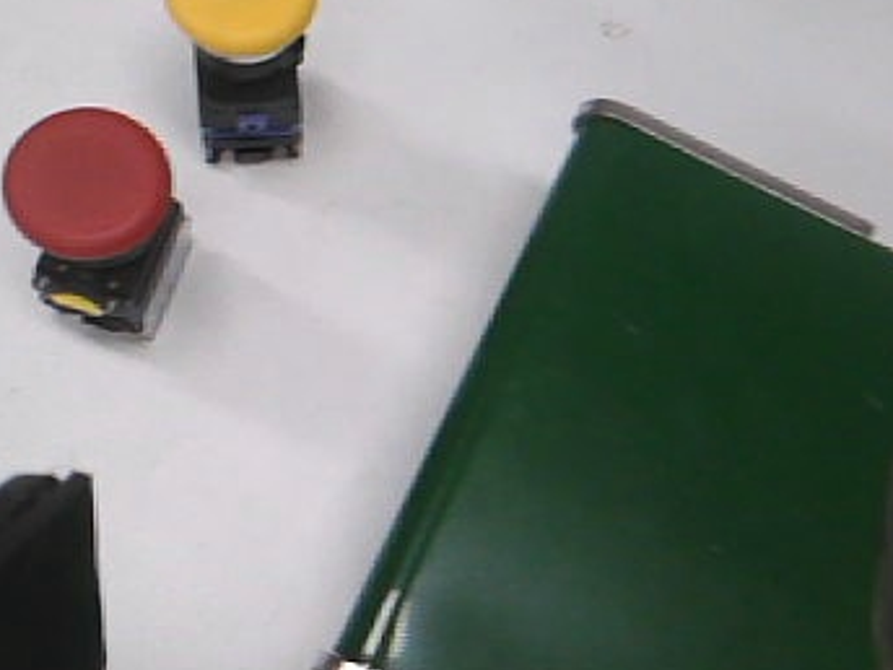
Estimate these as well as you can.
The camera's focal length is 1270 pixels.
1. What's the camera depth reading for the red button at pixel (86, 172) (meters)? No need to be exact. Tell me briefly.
The camera sees the red button at pixel (86, 172) at a depth of 0.30 m.
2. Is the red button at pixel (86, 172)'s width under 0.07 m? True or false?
true
